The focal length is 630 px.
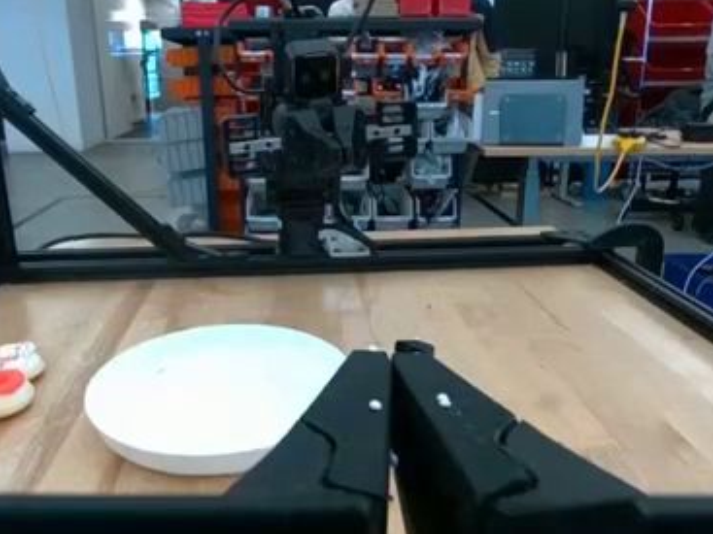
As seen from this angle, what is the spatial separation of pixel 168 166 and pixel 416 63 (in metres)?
1.200

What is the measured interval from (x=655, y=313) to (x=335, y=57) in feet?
1.333

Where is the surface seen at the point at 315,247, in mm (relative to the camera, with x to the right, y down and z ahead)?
(-51, -24, 773)

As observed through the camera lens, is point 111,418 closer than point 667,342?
Yes

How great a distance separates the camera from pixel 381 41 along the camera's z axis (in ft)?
7.626

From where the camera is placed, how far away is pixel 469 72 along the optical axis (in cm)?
236.3

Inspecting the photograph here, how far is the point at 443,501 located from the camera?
73 mm

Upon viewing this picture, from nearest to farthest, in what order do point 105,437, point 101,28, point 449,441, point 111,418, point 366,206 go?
point 449,441 → point 105,437 → point 111,418 → point 366,206 → point 101,28

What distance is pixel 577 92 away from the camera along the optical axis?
229.4 cm

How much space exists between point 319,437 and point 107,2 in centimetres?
541.1

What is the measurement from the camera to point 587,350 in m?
0.565

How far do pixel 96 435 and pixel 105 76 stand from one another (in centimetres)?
501.0

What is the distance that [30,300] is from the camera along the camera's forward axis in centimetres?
67.5

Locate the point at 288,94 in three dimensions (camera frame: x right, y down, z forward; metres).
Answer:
(-0.067, -0.169, 0.608)

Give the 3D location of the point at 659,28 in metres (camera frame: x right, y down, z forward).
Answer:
(1.826, -1.446, 3.841)

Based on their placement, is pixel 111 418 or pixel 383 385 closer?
pixel 383 385

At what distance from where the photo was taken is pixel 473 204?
8.492 feet

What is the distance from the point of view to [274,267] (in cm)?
75.7

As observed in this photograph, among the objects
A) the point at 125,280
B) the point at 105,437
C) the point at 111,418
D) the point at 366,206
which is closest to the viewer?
the point at 105,437

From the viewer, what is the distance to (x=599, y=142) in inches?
91.16

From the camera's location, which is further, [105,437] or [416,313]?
[416,313]

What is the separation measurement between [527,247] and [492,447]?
764 millimetres

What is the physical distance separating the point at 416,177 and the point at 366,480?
7.550ft
